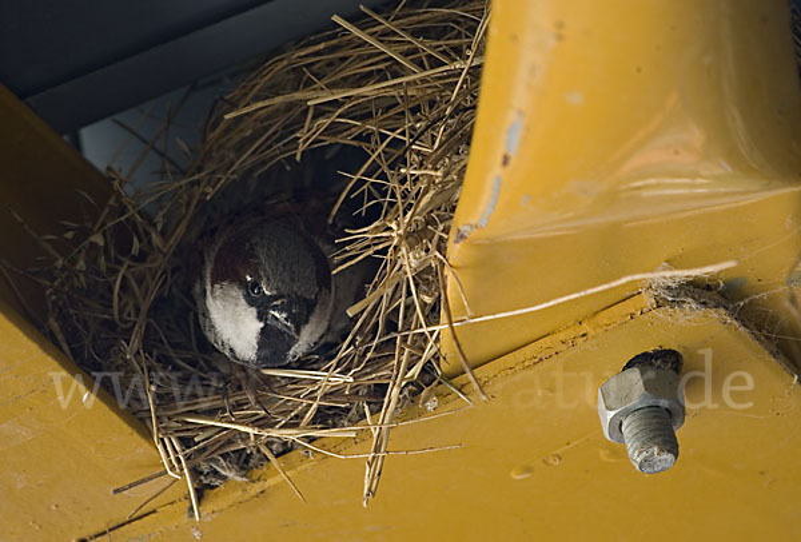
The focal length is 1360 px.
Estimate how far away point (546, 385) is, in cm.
28.2
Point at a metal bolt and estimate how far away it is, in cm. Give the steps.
Pixel: (645, 409)
Edges: (644, 471), (646, 353)
Span in pixels = sqrt((646 - 644)^2 + (471 - 353)^2) = 118 px
Actual span ≈ 2.3 cm
Depth = focal length * actual span / span in pixels = 1360 * 2.3 / 118 = 26.5 cm
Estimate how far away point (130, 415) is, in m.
0.299
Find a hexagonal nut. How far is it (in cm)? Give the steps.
Pixel: (638, 398)
Edges: (598, 409), (678, 386)
Span in pixels = sqrt((678 - 598)^2 + (409 - 386)^2) = 83 px
Actual span ≈ 1.6 cm
Depth = focal length * actual span / span in pixels = 1360 * 1.6 / 83 = 26.2 cm
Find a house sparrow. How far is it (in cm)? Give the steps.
Pixel: (271, 290)
Edges: (199, 279), (354, 302)
Span in pixels = sqrt((354 - 199)^2 + (302 - 279)^2) = 157 px
Actual span ≈ 4.2 cm
Depth = focal length * actual span / span in pixels = 1360 * 4.2 / 157 = 36.4 cm
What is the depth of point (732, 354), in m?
0.275
